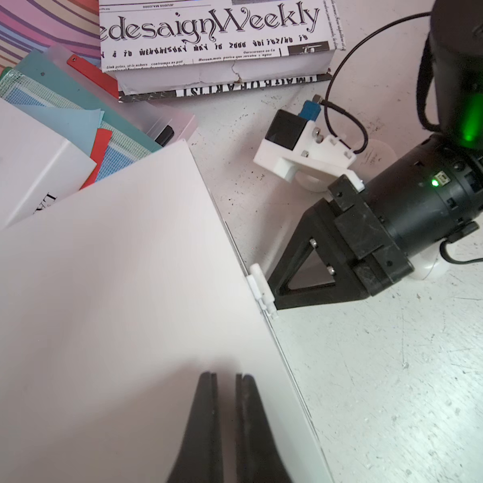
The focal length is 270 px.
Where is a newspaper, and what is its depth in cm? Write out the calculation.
Pixel: (174, 32)
Edges: (100, 35), (340, 26)
Span in pixels = sqrt((340 - 100)^2 + (35 - 26)^2) = 240 px
Physical span ≈ 25.1 cm
Depth = focal length * physical span / span in pixels = 270 * 25.1 / 240 = 28.2 cm
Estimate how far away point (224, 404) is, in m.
0.101
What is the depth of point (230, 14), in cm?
29.0
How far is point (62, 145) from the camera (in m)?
0.242
